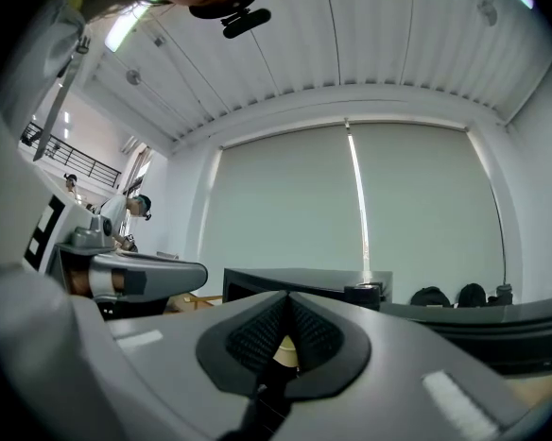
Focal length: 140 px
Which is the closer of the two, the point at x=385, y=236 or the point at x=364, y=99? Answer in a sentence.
Of the point at x=385, y=236 and the point at x=364, y=99, the shallower in depth is the point at x=385, y=236.
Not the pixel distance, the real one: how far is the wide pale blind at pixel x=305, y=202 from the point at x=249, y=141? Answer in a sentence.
The actual distance between the wide pale blind at pixel x=305, y=202 and the point at x=249, y=141 is close to 4.0 ft.
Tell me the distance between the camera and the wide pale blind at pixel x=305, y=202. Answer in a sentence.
The range from the camera to the wide pale blind at pixel x=305, y=202 is 4.3 ft.
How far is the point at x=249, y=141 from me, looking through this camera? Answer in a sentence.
The z-distance from the camera to the point at x=249, y=141 is 5.9 ft.
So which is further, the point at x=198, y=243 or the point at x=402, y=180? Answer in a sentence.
Between the point at x=198, y=243 and the point at x=402, y=180, the one lying at greater depth is the point at x=198, y=243.
